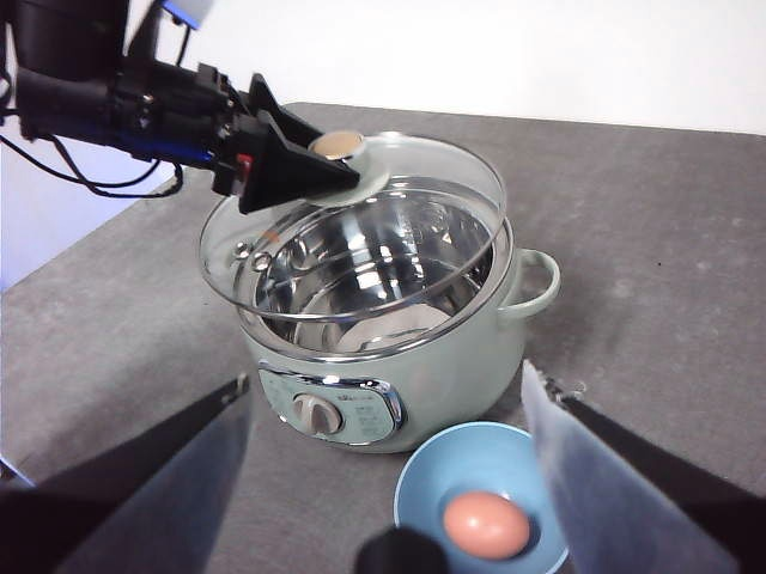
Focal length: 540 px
### Say whether the brown egg at x=485, y=525 is less than 20 inches from the pincer tips. Reply YES or NO.
YES

### Distance between end-effector fingertips and the blue plate at x=487, y=457? Use a full sentence.
The Euclidean distance from the gripper fingertips to the blue plate at x=487, y=457 is 11.6 inches.

